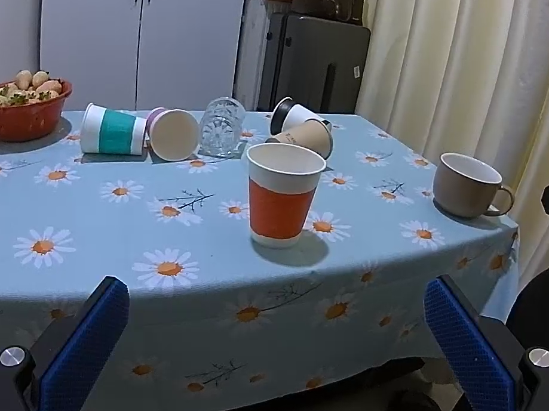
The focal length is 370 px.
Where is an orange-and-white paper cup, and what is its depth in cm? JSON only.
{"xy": [285, 173], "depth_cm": 32.8}
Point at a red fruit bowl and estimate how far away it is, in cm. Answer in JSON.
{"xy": [23, 121], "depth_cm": 47.0}
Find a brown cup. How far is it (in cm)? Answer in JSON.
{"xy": [312, 135], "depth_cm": 54.4}
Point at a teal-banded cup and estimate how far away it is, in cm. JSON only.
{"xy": [116, 132], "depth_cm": 48.0}
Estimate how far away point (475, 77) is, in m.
1.052
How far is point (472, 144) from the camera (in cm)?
108.6
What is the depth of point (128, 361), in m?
0.312
